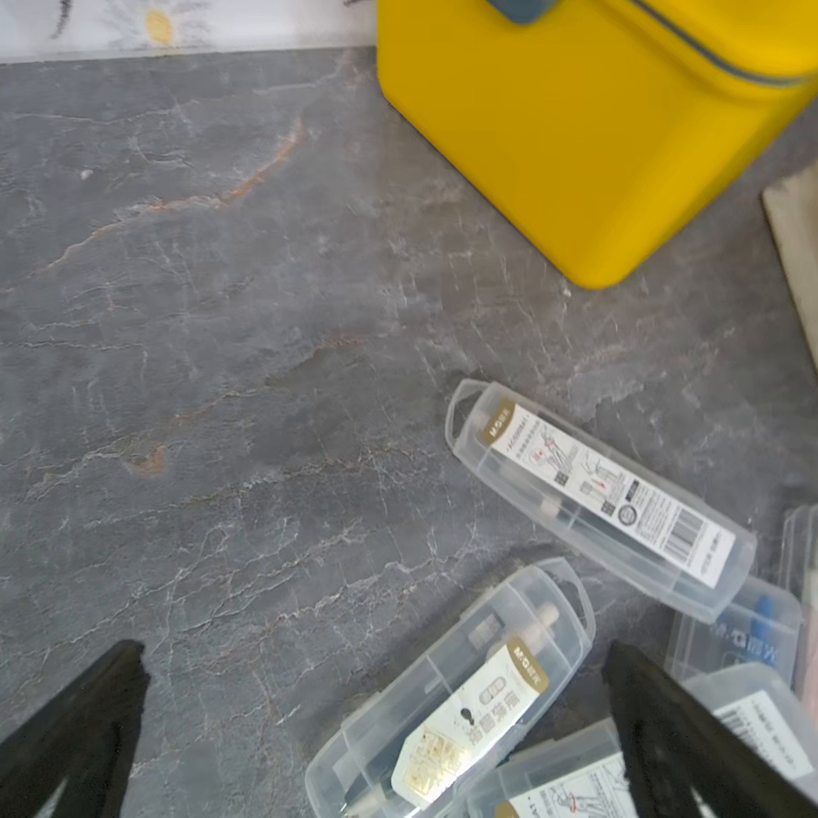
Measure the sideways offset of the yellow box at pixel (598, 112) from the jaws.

right by 8.8 cm

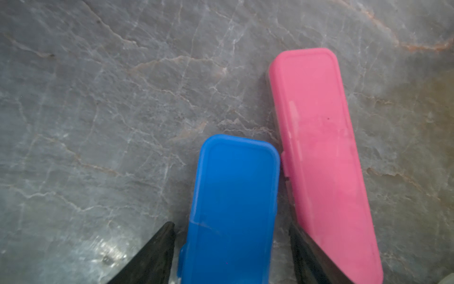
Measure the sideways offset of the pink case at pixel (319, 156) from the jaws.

right by 5.5 cm

